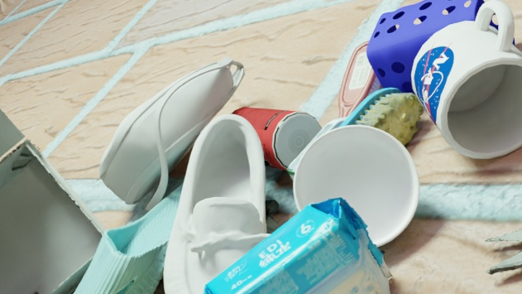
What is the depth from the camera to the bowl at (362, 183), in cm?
65.1
